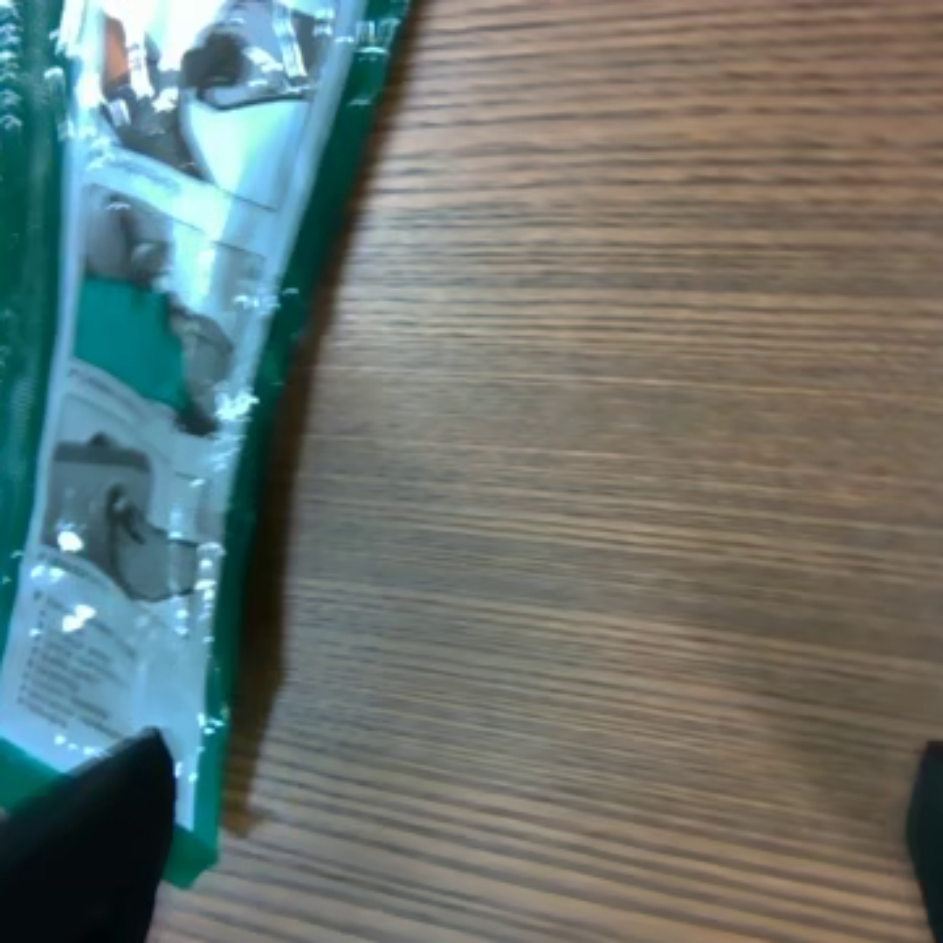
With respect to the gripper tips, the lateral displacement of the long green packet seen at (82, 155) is 93 millimeters left.
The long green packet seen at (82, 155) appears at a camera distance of 171 millimeters.
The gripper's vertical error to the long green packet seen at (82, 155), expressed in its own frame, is 58 millimeters up.
